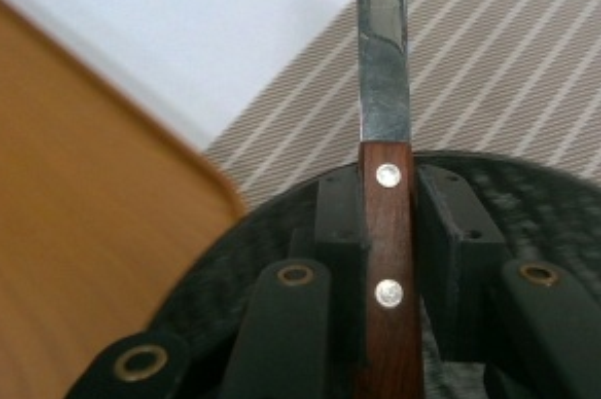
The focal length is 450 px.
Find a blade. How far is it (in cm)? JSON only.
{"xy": [385, 112], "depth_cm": 10.5}
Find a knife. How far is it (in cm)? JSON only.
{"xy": [387, 389], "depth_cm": 7.8}
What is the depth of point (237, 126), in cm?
18.9
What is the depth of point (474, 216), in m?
0.080
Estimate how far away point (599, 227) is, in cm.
14.1
